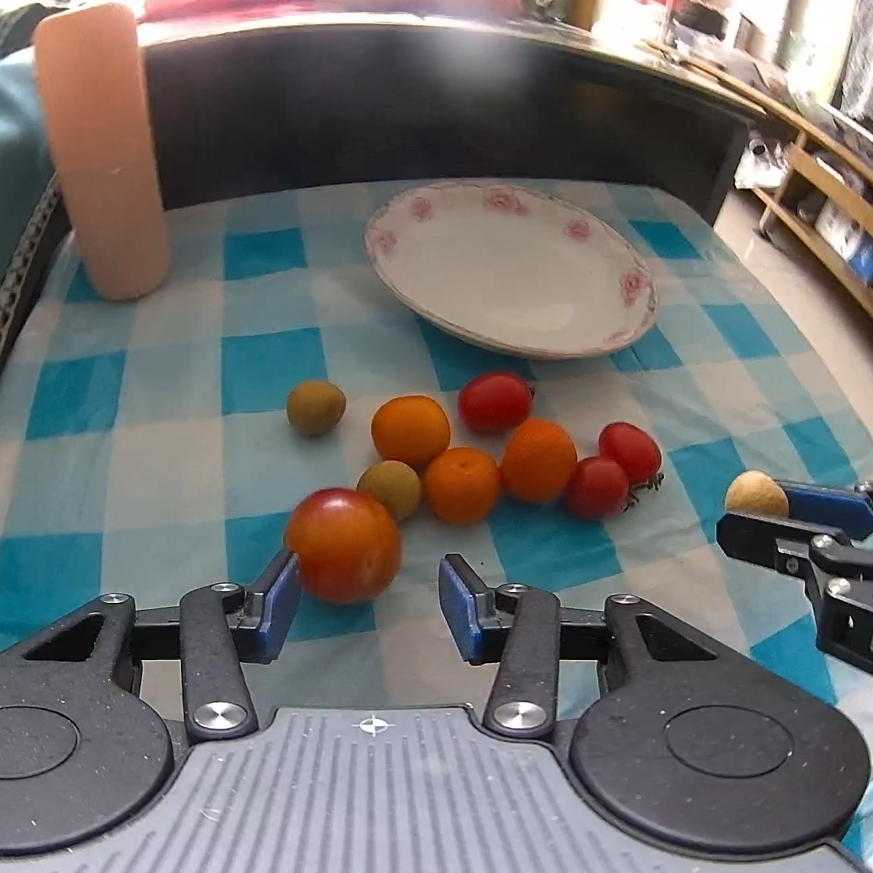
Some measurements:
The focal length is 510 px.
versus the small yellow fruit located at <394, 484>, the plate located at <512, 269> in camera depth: farther
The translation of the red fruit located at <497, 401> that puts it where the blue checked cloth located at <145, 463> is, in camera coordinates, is 7 inches left, 1 inch down and 0 inches back.
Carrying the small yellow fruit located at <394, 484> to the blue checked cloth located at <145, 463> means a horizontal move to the left in the frame.
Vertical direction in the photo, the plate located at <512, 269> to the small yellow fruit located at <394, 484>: down.
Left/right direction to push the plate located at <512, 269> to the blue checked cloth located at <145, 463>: left.
